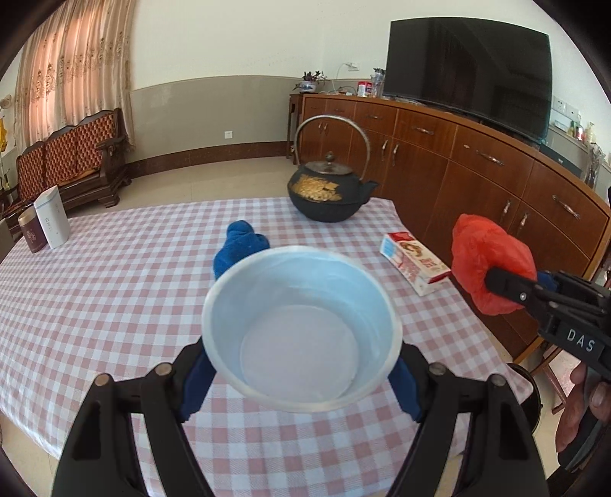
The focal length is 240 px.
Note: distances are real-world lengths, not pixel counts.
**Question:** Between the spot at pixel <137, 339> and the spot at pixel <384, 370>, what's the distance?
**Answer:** 25.7 centimeters

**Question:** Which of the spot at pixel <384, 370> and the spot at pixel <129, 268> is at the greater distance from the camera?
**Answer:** the spot at pixel <129, 268>

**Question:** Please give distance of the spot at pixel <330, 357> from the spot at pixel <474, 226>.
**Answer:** 14.3 centimeters

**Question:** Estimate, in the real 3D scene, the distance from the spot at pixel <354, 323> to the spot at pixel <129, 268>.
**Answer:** 34.7 centimeters

